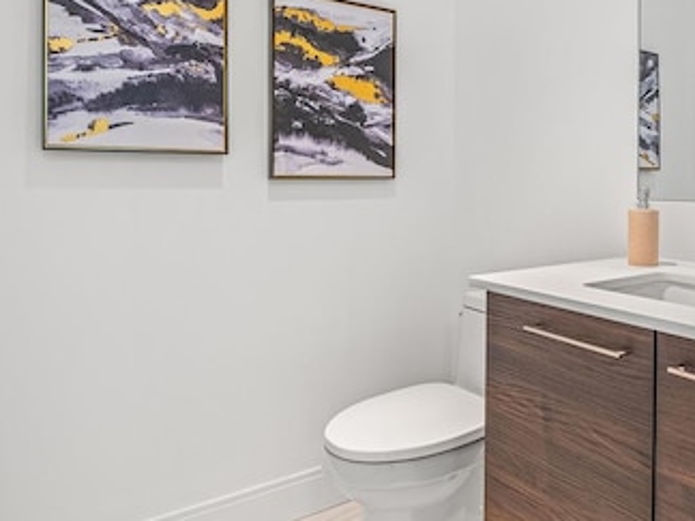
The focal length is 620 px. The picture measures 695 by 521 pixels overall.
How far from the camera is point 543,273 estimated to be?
147cm

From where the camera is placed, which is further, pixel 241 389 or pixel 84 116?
pixel 241 389

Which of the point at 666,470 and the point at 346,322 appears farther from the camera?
the point at 346,322

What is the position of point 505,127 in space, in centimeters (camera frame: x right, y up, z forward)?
(57, 48, 211)

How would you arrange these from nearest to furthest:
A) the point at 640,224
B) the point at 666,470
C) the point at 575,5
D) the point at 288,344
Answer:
the point at 666,470 → the point at 640,224 → the point at 575,5 → the point at 288,344

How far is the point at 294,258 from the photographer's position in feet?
6.90

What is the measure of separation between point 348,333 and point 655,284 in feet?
3.63

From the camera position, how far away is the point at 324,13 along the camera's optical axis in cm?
204

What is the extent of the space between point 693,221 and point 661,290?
0.26m

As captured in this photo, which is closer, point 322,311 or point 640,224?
point 640,224

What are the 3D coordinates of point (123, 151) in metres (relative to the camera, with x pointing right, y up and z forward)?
(-0.60, 0.31, 1.80)

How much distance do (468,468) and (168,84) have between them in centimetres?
135

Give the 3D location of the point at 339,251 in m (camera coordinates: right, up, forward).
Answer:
(-0.01, 0.04, 2.18)

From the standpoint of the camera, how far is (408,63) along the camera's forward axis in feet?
7.41

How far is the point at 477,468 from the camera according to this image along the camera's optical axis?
179 cm

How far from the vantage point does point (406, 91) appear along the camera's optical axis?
7.43ft

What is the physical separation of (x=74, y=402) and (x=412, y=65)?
153 cm

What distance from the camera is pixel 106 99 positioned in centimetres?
175

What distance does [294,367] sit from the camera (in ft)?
7.02

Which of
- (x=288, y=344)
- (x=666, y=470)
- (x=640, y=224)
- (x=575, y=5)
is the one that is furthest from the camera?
(x=288, y=344)

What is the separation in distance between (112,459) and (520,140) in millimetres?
1559

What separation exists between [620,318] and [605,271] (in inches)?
17.5

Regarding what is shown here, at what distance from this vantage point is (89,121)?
68.5 inches
